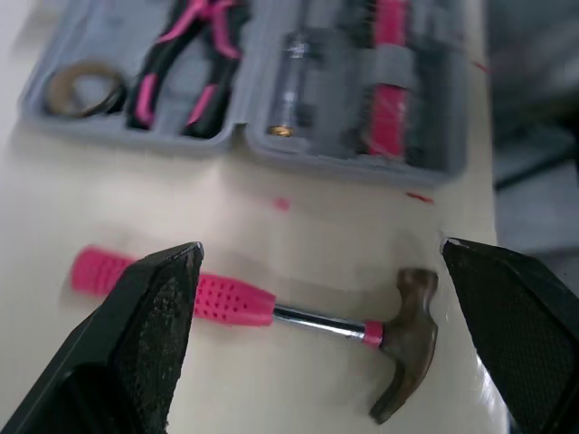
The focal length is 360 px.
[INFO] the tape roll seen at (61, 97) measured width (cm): 4.2
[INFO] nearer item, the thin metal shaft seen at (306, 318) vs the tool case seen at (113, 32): thin metal shaft
